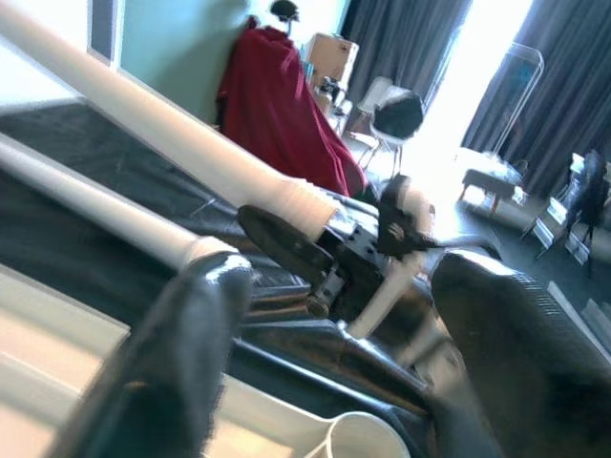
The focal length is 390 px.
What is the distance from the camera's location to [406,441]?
28.7cm

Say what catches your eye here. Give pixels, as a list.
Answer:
- bright window [477, 87]

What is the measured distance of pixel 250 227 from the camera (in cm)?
25.4

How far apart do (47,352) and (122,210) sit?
170mm

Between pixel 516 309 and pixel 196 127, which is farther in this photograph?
pixel 196 127

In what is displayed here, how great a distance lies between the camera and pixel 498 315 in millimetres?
74

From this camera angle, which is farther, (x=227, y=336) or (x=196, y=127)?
(x=196, y=127)

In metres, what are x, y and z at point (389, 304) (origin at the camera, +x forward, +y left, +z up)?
(0.241, -0.050, -0.048)

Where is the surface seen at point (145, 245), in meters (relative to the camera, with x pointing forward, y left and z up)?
(0.365, 0.154, -0.016)

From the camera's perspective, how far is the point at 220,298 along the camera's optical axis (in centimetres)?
7.9

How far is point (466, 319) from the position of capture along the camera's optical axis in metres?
0.086

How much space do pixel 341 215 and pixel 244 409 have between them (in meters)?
0.139

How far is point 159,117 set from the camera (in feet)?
0.922

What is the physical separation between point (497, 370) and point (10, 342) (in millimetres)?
276

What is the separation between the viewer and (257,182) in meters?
0.259

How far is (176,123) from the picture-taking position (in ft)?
0.912

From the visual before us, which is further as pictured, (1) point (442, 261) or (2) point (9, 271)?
(2) point (9, 271)

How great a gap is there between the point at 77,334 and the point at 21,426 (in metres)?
0.065
